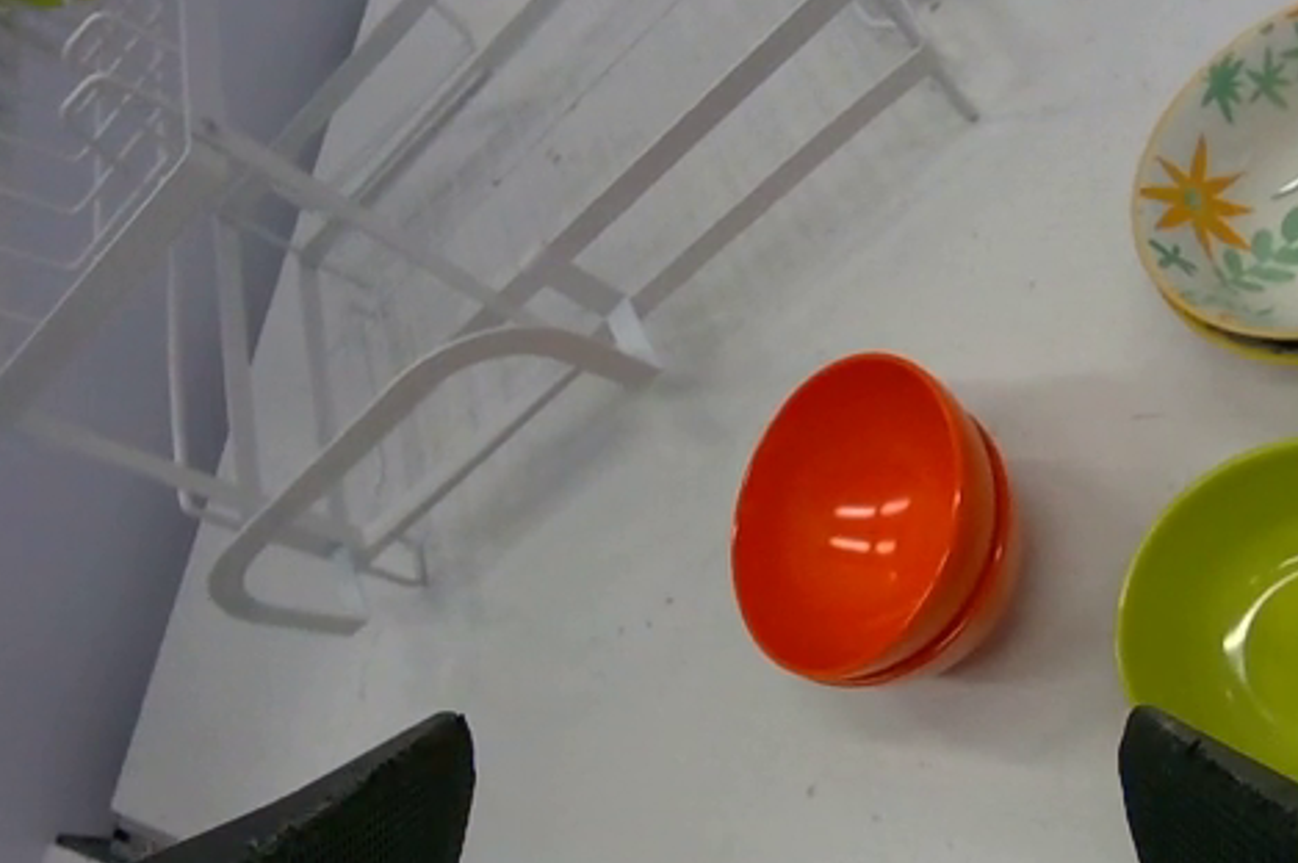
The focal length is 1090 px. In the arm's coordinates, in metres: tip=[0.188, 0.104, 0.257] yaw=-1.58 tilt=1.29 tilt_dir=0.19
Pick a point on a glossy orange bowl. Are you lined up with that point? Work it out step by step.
Glossy orange bowl: at (862, 532)
Where the gripper would land, going straight down: (1255, 845)
Offset right in the picture ≈ -0.113 m
Offset up in the picture ≈ 0.116 m
Picture right, in the arm's axes = (cos(yaw), sin(yaw)) = (cos(-1.58), sin(-1.58)) = (-0.009, -1.000)
Picture up, in the arm's axes = (-sin(yaw), cos(yaw)) = (1.000, -0.009)
Move = offset right · picture right + offset up · picture up = -0.113 · (-0.009, -1.000) + 0.116 · (1.000, -0.009) = (0.117, 0.112) m
Target = tip + move = (0.188, 0.104) + (0.117, 0.112) = (0.305, 0.216) m
Length of the move = √(0.117² + 0.112²) = 0.162 m
Lined up (within 0.02 m)? 0.162 ≥ 0.02, so no
